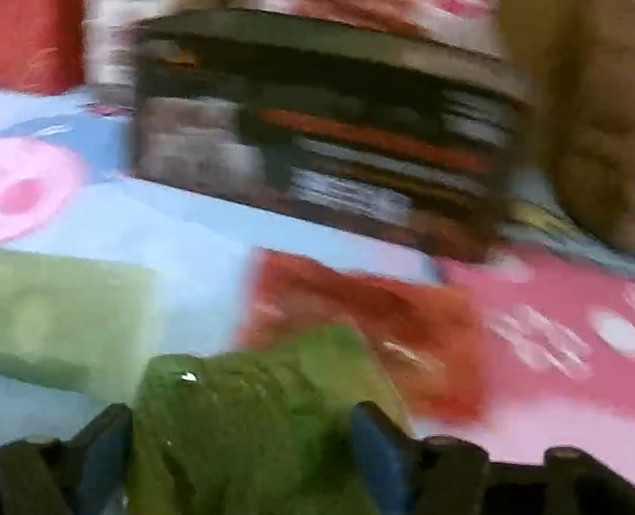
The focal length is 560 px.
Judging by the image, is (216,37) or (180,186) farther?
(180,186)

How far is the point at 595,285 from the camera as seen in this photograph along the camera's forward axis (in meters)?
0.267

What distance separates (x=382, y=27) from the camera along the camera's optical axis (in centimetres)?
35.0

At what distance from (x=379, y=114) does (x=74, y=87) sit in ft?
1.003

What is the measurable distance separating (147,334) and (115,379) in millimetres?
24

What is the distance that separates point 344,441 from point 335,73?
167 mm

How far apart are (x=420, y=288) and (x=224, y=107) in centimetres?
12.4

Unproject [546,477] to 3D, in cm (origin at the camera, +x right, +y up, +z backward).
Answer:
(3.7, -3.4, -8.1)

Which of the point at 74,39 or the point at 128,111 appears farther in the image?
the point at 74,39

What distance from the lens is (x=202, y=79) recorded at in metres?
0.258

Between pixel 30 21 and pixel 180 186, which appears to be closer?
pixel 180 186

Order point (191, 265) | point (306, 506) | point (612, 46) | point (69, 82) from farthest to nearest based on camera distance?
point (69, 82) → point (612, 46) → point (191, 265) → point (306, 506)

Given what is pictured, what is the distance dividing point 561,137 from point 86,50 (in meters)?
0.391

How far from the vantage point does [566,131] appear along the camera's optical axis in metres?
0.417

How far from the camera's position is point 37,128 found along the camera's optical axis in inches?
13.62

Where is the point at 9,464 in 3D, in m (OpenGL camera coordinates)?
(-0.047, -0.032, -0.075)

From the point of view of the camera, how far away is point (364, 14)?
352 mm

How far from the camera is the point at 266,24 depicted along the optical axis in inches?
11.70

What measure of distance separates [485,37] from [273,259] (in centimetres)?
22.6

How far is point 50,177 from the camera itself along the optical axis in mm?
286

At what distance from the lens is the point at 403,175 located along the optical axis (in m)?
0.251

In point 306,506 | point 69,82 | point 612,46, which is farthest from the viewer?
point 69,82

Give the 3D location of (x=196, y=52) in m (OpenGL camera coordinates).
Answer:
(-0.055, 0.097, -0.253)
